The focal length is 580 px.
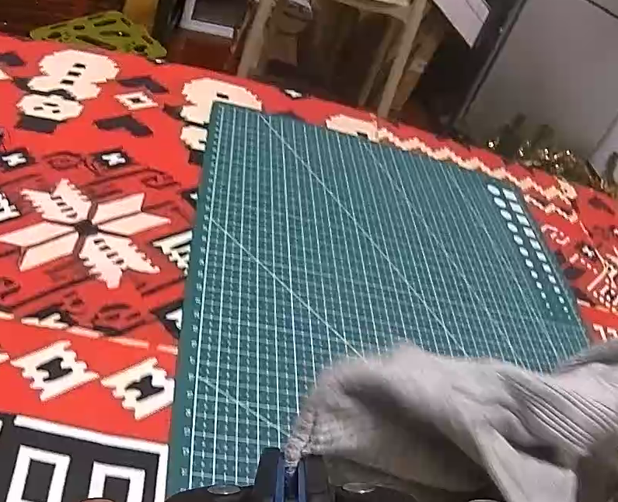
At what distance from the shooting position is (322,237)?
37.9 centimetres

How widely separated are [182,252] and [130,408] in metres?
0.110

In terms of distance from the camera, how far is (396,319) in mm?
342

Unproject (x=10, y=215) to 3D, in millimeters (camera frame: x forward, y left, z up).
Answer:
(305, 172, 25)

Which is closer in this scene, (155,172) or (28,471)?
(28,471)

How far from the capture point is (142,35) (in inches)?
59.22

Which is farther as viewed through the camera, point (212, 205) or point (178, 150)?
point (178, 150)

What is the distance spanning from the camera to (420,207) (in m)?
0.449

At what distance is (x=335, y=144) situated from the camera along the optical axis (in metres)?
0.481

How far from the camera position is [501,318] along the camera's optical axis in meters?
0.379

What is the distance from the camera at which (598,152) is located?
187.6cm

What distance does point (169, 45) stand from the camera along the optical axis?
168.2 cm

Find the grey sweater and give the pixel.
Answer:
[591, 431]

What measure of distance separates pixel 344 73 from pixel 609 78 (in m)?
0.838

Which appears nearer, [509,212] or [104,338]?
[104,338]

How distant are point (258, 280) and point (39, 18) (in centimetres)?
160.1

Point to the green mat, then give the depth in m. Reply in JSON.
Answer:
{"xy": [356, 266], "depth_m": 0.368}

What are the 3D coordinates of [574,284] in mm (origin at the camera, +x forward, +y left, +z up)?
(451, -222, -23)

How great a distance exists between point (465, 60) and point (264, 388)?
5.422 ft
